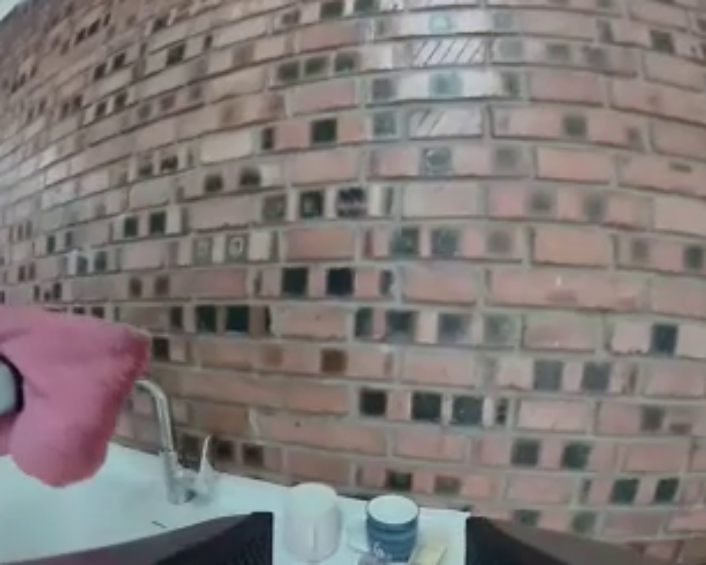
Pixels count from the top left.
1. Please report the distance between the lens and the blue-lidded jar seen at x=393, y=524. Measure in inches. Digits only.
15.5
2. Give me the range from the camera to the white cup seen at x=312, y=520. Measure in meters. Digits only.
0.407
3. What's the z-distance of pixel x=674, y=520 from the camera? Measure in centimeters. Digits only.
35.5
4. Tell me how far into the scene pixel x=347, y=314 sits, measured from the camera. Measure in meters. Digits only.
0.527
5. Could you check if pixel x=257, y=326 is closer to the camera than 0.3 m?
No.
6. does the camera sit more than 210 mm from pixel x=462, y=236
Yes.
